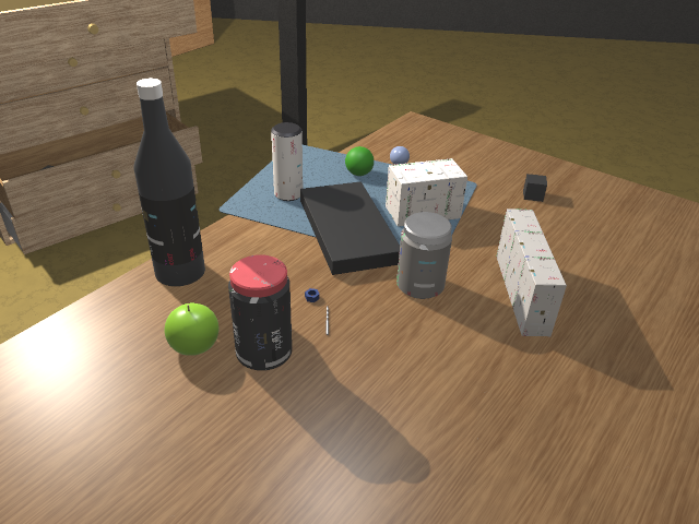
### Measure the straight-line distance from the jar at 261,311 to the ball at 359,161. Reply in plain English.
Close to 52.5 cm.

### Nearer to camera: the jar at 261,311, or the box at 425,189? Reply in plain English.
Pretty sure it's the jar.

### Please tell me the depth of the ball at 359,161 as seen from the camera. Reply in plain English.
Estimated at 118.1 cm.

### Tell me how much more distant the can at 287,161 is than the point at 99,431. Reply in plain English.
I'd say 36.2 cm.

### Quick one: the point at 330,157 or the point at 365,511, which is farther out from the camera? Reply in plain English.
The farther one is the point at 330,157.

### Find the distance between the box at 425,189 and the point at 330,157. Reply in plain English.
Close to 29.8 cm.

